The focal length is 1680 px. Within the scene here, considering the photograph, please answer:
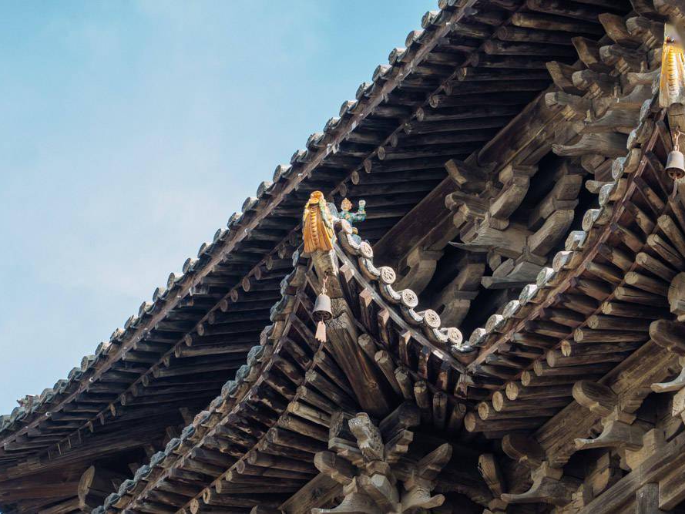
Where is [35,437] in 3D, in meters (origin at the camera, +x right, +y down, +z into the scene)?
(-3.26, 1.92, 17.90)

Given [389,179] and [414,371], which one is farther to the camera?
[389,179]

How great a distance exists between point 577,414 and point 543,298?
1220mm

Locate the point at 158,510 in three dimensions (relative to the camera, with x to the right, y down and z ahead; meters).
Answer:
(-1.59, 2.19, 14.51)

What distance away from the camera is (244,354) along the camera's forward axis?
17261mm

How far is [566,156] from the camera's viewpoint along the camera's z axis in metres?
14.1

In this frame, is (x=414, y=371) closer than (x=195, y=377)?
Yes

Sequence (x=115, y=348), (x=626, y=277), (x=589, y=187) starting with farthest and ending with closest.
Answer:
(x=115, y=348)
(x=589, y=187)
(x=626, y=277)

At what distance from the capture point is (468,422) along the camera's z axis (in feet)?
40.3

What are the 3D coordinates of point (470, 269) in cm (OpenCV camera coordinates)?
(113, 11, 1489)

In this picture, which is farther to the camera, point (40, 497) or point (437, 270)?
point (40, 497)

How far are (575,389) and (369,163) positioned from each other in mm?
4033

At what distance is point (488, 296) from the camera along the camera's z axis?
48.9ft

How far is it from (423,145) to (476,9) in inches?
68.6

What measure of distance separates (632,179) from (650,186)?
12 centimetres

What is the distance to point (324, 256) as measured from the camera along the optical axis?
12.4 meters

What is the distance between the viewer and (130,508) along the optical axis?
14616 millimetres

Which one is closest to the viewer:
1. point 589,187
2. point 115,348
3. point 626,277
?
point 626,277

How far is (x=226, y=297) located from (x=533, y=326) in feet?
18.5

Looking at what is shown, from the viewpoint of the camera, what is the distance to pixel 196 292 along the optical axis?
16.1 m

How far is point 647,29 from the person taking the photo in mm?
13318

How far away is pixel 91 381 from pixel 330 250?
18.0ft

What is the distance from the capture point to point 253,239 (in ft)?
51.5
